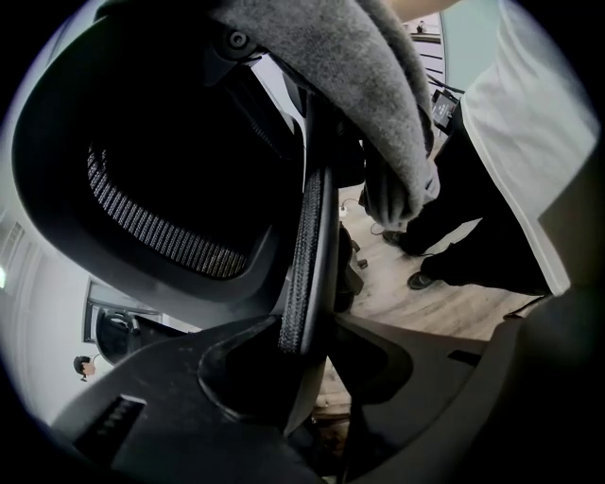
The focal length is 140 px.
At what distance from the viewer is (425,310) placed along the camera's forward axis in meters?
0.754

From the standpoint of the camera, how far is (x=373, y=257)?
1.057 meters

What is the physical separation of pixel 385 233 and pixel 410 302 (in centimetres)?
55.9

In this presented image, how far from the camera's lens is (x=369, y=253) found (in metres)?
1.087

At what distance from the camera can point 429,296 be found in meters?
0.774

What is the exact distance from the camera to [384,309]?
894mm

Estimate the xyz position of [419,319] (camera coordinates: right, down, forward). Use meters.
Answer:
(0.804, 0.539, 0.755)

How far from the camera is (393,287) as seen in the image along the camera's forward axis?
914 millimetres

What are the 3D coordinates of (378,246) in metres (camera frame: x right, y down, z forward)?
(0.608, 0.031, 1.071)

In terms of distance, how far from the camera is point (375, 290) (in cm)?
96.6

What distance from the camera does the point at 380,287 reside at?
0.958 metres

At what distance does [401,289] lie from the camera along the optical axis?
88.5cm

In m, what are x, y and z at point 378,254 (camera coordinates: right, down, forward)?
(0.596, 0.098, 1.048)
